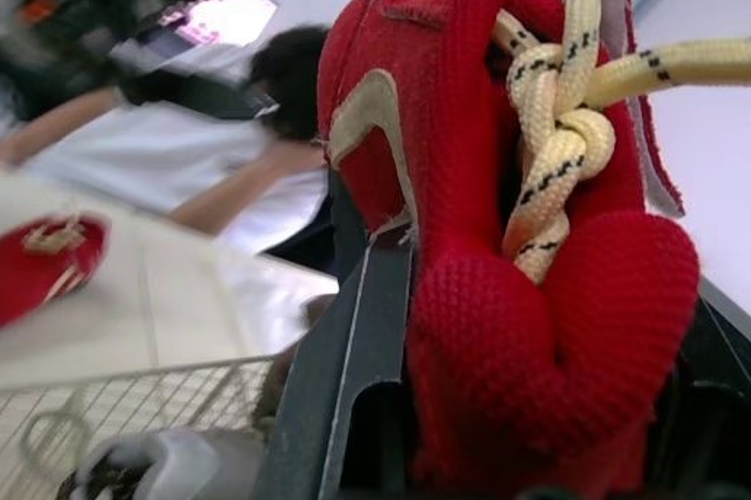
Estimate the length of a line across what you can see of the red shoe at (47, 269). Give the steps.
Actual size ≈ 7.0 cm
Endpoints: (24, 224), (60, 294)
Size in pixels = √((60 - 24)² + (294 - 224)²) = 79 px
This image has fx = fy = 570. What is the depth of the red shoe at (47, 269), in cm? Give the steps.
Distance = focal length × actual size / size in pixels = 570 × 7.0 / 79 = 50.5 cm
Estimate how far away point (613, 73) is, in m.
0.066
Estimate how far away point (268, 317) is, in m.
0.690
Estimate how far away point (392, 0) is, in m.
0.103
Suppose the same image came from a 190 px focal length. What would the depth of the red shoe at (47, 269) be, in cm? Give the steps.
Distance = focal length × actual size / size in pixels = 190 × 7.0 / 79 = 16.8 cm
